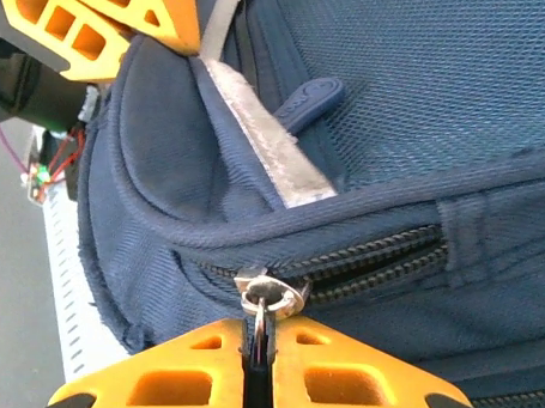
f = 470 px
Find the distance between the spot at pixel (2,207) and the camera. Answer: 529 mm.
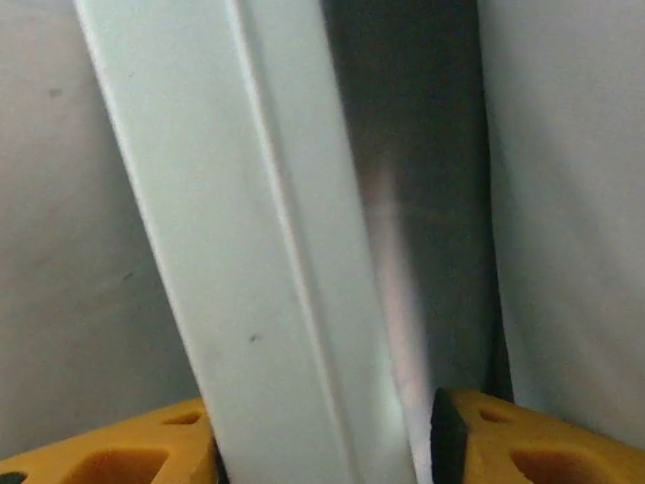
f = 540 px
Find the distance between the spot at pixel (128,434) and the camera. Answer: 76 mm.
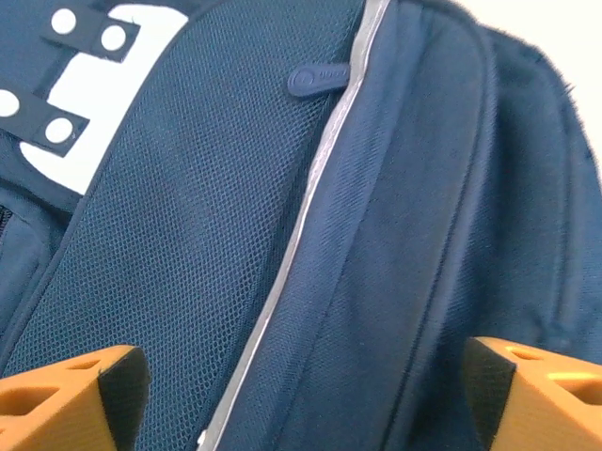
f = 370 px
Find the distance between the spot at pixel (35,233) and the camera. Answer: 169 mm.
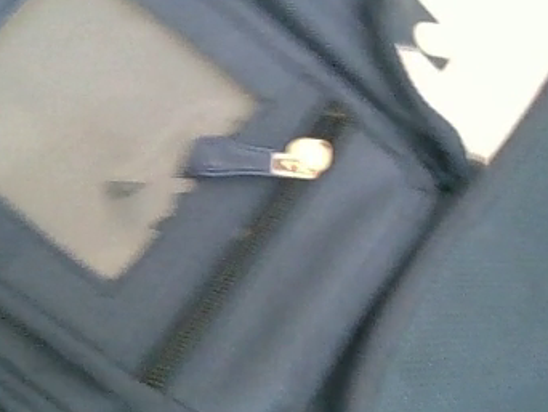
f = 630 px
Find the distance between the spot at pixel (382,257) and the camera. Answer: 194 mm.
